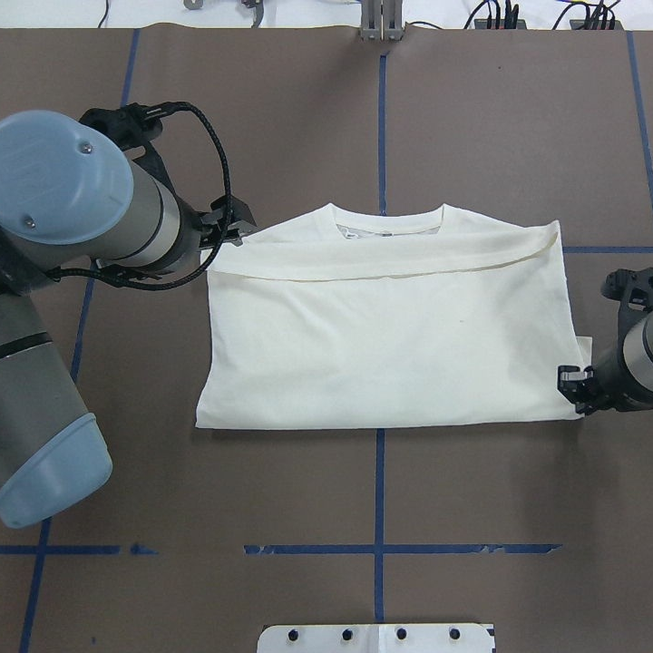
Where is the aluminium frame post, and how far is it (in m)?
(382, 20), 0.992 m
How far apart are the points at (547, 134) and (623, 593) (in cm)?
65.1
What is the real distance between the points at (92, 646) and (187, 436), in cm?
24.9
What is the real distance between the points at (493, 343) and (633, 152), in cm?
39.7
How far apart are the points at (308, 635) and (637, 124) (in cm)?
85.2
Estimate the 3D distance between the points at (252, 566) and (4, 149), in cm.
54.9
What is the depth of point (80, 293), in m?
0.87
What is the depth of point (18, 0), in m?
1.20
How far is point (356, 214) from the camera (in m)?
0.91
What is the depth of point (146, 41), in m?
1.02
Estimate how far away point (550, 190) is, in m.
0.94
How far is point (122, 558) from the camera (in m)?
0.75
